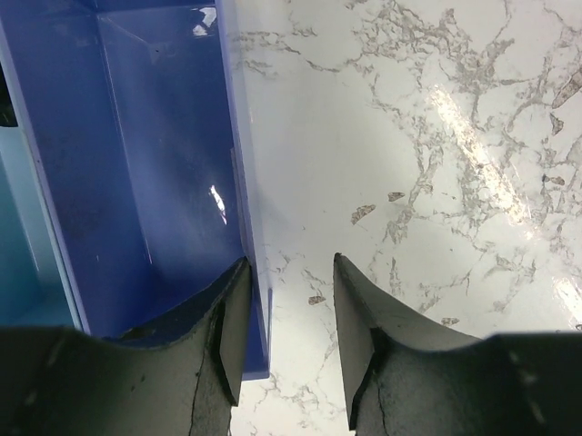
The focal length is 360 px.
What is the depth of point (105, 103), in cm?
18.6
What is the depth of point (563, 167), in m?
0.195
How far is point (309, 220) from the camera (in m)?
0.208
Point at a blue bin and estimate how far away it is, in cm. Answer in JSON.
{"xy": [118, 82], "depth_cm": 18.9}
